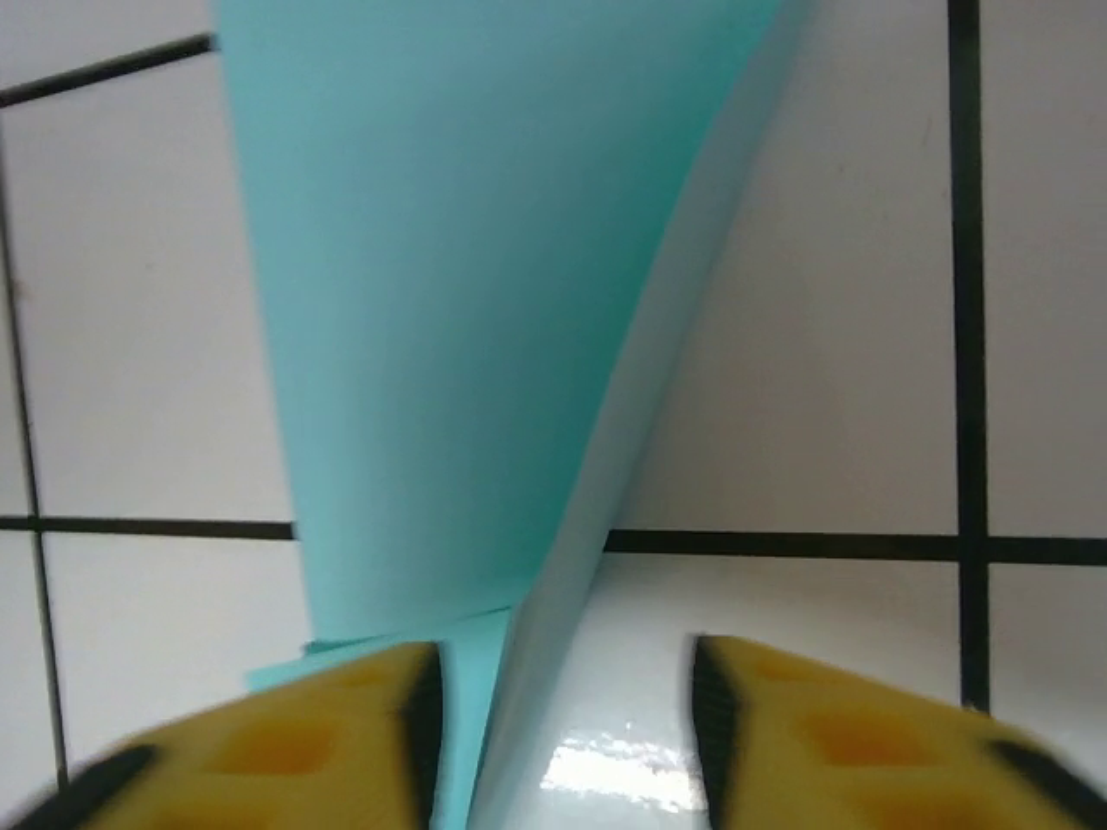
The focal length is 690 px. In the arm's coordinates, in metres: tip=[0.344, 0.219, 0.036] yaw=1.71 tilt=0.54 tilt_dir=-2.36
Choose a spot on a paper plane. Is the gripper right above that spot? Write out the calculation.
Paper plane: pixel (467, 346)
Going straight down, the gripper lands at: (619, 614)
Error right in the picture ≈ -0.025 m
Error up in the picture ≈ 0.046 m
Picture right, in the arm's axes = (cos(yaw), sin(yaw)) = (cos(1.71), sin(1.71)) = (-0.139, 0.990)
Picture up, in the arm's axes = (-sin(yaw), cos(yaw)) = (-0.990, -0.139)
Move = error right × picture right + error up × picture up = -0.025 × (-0.139, 0.990) + 0.046 × (-0.990, -0.139) = (-0.042, -0.031) m
New position = tip + move = (0.344, 0.219) + (-0.042, -0.031) = (0.302, 0.188) m
Distance to move = √((-0.042)² + (-0.031)²) = 0.052 m
Lined up (within 0.02 m)? 0.052 ≥ 0.02, so no
